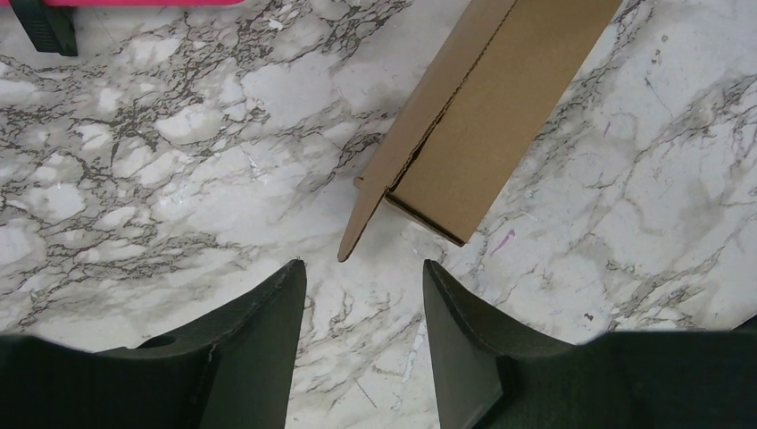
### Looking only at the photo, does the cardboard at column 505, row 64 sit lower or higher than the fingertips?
higher

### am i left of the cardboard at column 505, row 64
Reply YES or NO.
YES

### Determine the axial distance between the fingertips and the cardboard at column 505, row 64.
0.091 meters

